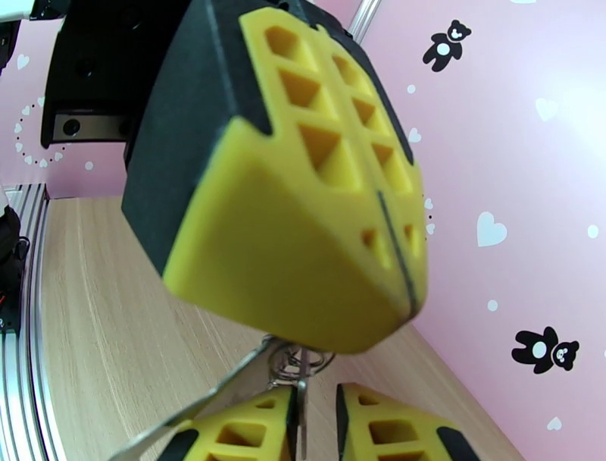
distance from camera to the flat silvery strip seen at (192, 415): 2.6 inches
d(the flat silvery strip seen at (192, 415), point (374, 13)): 37.7 inches
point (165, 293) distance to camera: 18.9 inches
